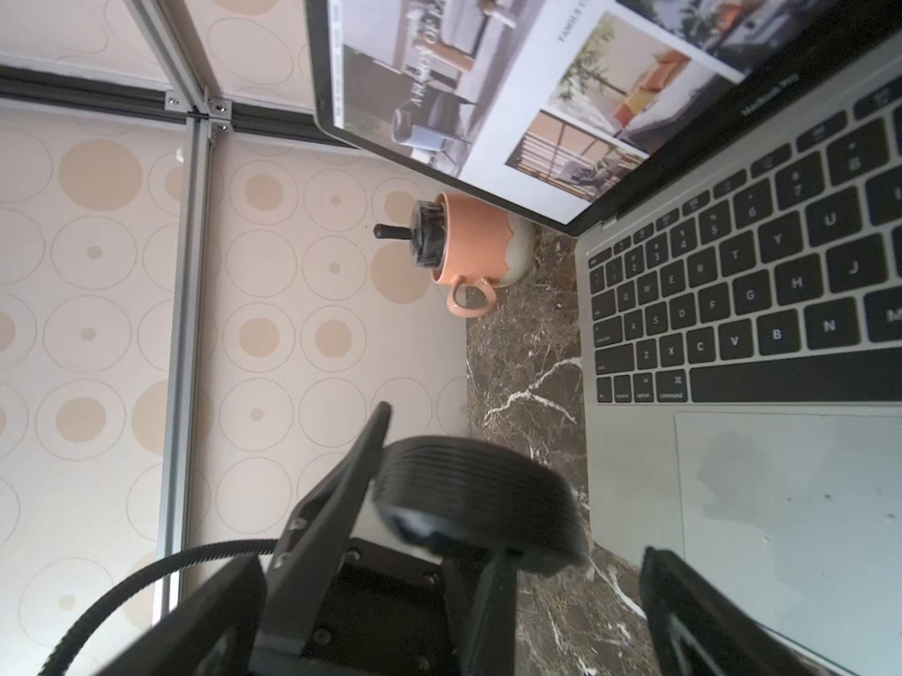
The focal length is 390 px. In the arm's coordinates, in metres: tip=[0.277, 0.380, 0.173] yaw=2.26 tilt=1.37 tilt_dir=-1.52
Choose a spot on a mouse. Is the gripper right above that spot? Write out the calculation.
Mouse: pixel (477, 505)
Spot straight below the gripper: (890, 534)
Error right in the picture: about 0.006 m (as if seen from straight overhead; perspective puts the point's pixel left of the landing spot)
Error up in the picture: about 0.015 m
Picture right, in the arm's axes = (cos(yaw), sin(yaw)) = (cos(2.26), sin(2.26)) = (-0.636, 0.772)
Picture up, in the arm's axes = (-sin(yaw), cos(yaw)) = (-0.772, -0.636)
Move = error right * picture right + error up * picture up = 0.006 * (-0.636, 0.772) + 0.015 * (-0.772, -0.636) = (-0.015, -0.005) m
Goal = tip + move = (0.277, 0.380) + (-0.015, -0.005) = (0.262, 0.375) m
Length of the move = sqrt((-0.015)^2 + (-0.005)^2) = 0.016 m
Lined up (within 0.02 m)? 0.016 < 0.02, so yes
